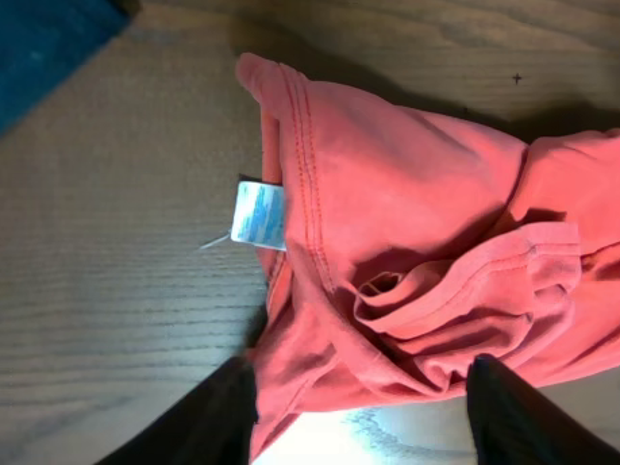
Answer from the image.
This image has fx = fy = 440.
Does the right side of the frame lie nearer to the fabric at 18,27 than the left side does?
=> No
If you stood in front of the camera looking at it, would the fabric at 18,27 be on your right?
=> Yes
